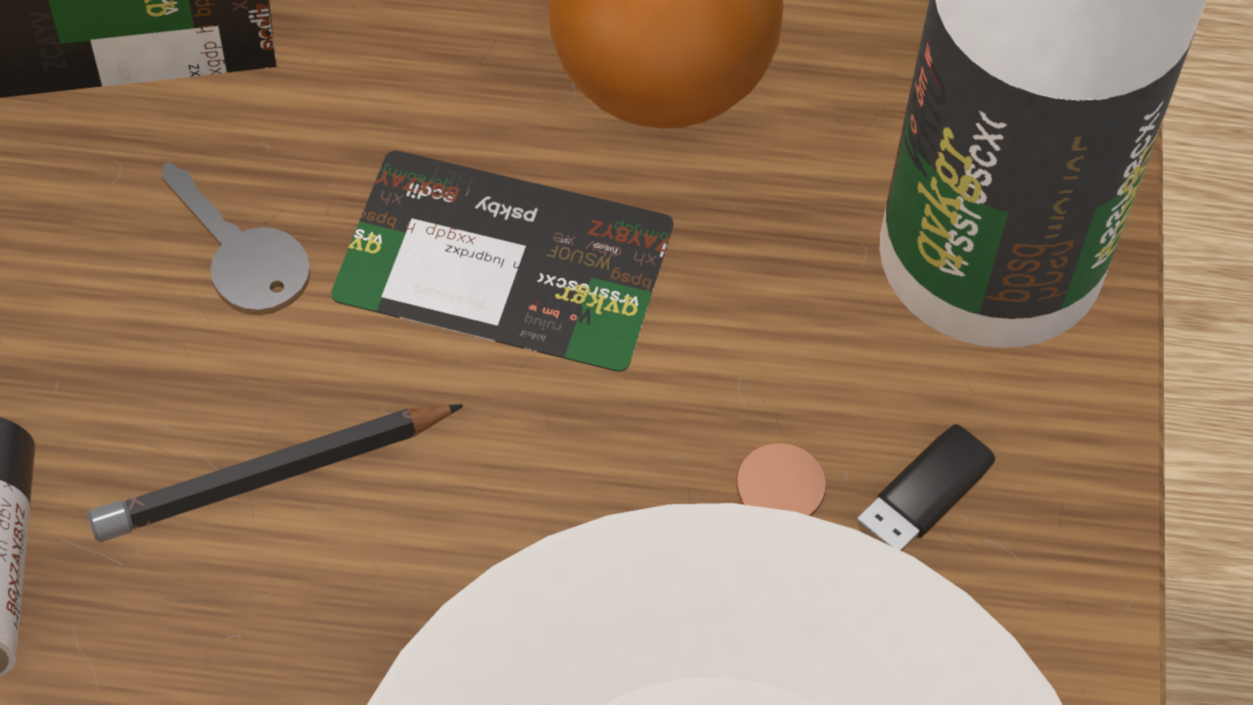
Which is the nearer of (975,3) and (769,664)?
(975,3)

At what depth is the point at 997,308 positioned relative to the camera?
64.2 cm

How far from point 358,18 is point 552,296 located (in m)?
0.12

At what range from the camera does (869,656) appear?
597 millimetres

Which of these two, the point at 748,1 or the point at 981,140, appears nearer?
the point at 981,140

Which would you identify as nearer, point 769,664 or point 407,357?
point 769,664

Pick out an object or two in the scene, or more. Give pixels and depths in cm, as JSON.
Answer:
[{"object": "coin", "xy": [781, 479], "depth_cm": 63.2}, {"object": "plug", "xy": [927, 489], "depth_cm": 62.5}]

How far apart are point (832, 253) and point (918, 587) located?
11.7 cm

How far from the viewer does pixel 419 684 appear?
58.0 cm

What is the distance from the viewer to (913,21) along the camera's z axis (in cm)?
71.8

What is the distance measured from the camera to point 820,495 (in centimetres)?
63.0

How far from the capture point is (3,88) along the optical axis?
0.69m

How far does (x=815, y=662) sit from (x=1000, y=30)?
0.540 ft

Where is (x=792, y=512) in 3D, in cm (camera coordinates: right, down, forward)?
(4.2, 4.1, 60.4)

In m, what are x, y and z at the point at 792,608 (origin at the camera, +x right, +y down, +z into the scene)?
(0.042, 0.065, 0.601)

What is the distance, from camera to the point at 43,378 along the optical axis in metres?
0.64

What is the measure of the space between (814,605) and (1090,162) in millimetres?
130

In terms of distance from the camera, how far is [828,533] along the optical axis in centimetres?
60.2
